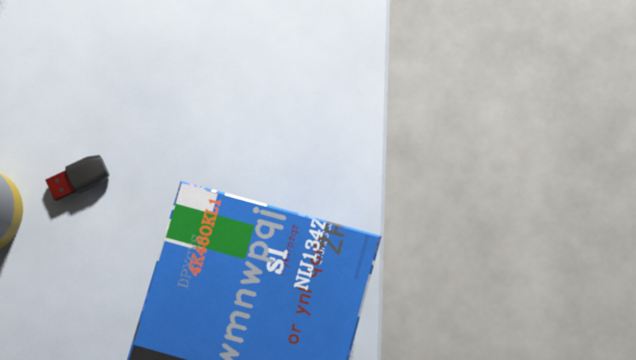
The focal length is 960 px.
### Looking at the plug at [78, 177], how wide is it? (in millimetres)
16 millimeters.

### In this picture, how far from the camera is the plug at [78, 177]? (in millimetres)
496 millimeters.

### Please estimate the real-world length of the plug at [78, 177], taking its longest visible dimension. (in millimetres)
32 millimeters.

